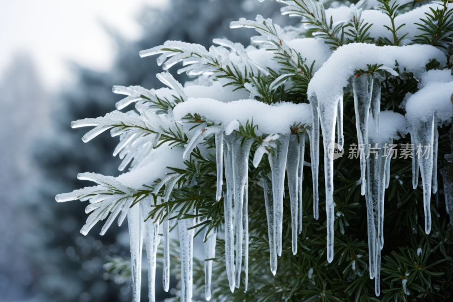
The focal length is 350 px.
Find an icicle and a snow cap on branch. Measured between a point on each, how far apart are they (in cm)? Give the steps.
Icicle: pixel (329, 168), depth ≈ 42.3 cm
Snow cap on branch: pixel (248, 112), depth ≈ 46.0 cm
Gap in the image plane ≈ 11.8 cm
Depth gap = 46.0 - 42.3 = 3.7 cm
Straight-line distance = sqrt(gap in the image plane^2 + depth gap^2) = sqrt(11.8^2 + 3.7^2) = 12.4 cm
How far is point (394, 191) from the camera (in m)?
0.486
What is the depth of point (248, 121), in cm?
43.8
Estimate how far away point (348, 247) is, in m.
0.490
